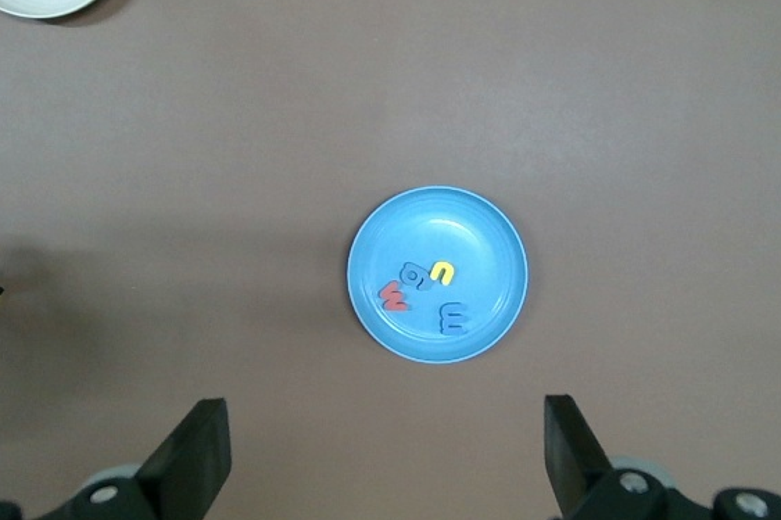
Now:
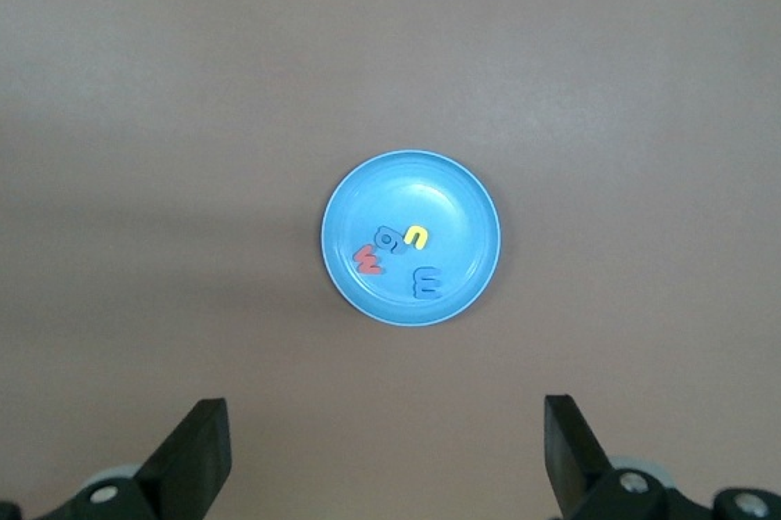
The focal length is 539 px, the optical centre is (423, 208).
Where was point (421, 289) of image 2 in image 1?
[447, 325]
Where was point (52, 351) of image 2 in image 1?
[73, 394]
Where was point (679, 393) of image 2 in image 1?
[710, 425]
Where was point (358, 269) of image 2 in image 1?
[384, 306]
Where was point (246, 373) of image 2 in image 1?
[270, 414]
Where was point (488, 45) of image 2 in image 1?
[511, 79]
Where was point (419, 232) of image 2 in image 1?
[445, 267]
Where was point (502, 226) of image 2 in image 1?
[528, 260]
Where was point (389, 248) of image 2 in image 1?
[415, 285]
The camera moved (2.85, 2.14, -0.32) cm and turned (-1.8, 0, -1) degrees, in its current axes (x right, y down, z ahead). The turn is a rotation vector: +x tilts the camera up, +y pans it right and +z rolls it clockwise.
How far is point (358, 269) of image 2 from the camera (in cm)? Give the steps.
Same point in image 1: (384, 306)
Lens distortion: small
Corrected for the turn = (384, 306) rotated by (1.8, 0, 1) degrees = (383, 288)
Parallax in x = 383 − 358 = 25 px
Pixels from centre = 383 − 423 = -40 px
Depth = (focal length × move right − pixels from centre × move ahead) ÷ parallax = (539 × 2.85 − (-40) × (-0.32)) ÷ 25 = (1536.15 − 12.8) ÷ 25 = 1523.35 ÷ 25 = 60.9 cm
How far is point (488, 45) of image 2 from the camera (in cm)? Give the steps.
Same point in image 1: (511, 79)
Lens distortion: small
Corrected for the turn = (511, 79) rotated by (1.8, 0, 1) degrees = (514, 63)
Parallax in x = 514 − 488 = 26 px
Pixels from centre = 514 − 423 = 91 px
Depth = (focal length × move right − pixels from centre × move ahead) ÷ parallax = (539 × 2.85 − 91 × (-0.32)) ÷ 26 = (1536.15 − (-29.12)) ÷ 26 = 1565.27 ÷ 26 = 60.2 cm
